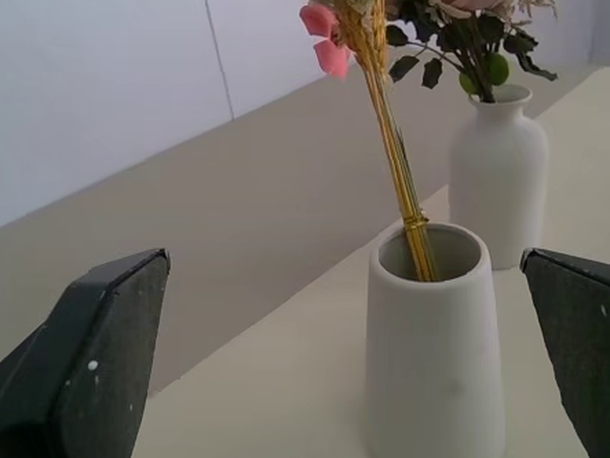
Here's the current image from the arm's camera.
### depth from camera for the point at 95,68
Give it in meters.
0.673 meters

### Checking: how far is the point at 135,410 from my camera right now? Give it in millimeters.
84 millimeters

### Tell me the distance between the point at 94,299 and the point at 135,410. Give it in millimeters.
21 millimeters

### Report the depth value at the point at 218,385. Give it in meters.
0.399 meters

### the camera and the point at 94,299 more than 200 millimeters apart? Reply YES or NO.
NO

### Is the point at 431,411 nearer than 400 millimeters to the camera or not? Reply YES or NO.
YES

